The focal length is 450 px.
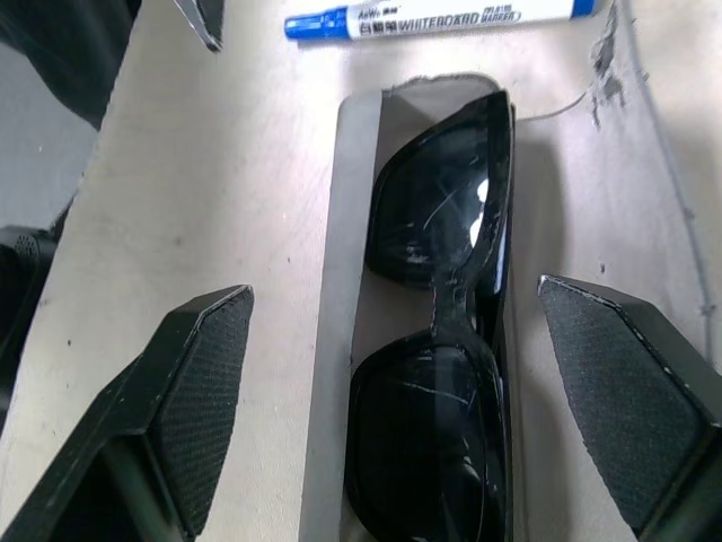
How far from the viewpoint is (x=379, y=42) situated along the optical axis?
18.8 centimetres

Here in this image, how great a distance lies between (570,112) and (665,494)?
12.4 centimetres

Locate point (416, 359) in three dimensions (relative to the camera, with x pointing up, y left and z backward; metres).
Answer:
(-0.022, -0.015, -0.109)

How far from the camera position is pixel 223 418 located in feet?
0.26

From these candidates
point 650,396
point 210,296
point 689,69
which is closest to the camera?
point 650,396

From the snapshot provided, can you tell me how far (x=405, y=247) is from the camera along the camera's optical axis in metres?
0.11

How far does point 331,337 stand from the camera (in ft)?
0.39

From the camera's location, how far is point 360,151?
134 millimetres

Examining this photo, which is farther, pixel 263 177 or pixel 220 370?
pixel 263 177

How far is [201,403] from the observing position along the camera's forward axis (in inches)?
2.74

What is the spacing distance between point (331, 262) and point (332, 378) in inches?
1.35

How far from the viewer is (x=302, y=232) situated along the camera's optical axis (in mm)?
163

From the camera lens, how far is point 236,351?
8.8cm

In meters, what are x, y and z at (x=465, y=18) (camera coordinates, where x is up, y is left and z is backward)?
(0.100, -0.044, -0.174)

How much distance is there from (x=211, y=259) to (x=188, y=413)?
111mm

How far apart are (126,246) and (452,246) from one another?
136 mm

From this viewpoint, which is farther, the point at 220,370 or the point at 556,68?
the point at 556,68

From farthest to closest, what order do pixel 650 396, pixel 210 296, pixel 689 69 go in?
pixel 689 69
pixel 210 296
pixel 650 396

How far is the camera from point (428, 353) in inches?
4.29

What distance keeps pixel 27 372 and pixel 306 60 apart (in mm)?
172

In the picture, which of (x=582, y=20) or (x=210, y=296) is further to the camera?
(x=582, y=20)

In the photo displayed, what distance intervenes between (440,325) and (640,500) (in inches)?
2.15

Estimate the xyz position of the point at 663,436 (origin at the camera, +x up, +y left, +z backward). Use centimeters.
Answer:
(-2.4, -4.4, -6.2)
